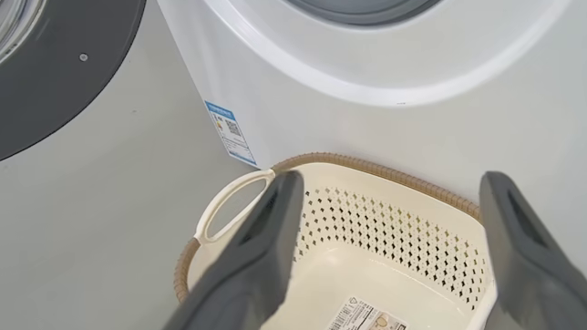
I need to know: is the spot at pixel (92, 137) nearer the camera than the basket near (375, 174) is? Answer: no
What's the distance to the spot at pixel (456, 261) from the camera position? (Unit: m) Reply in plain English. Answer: From where the picture was taken, the spot at pixel (456, 261) is about 0.465m away.
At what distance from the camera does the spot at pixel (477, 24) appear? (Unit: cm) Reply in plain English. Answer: Relative to the camera, the spot at pixel (477, 24) sits at a depth of 31.5cm.
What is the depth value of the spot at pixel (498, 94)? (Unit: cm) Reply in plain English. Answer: The camera is separated from the spot at pixel (498, 94) by 32.5cm.
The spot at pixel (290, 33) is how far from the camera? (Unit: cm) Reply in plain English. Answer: Measured from the camera, the spot at pixel (290, 33) is 48.0cm away.
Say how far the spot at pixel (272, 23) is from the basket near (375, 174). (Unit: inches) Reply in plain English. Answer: From the spot at pixel (272, 23) to the basket near (375, 174) it is 8.0in.
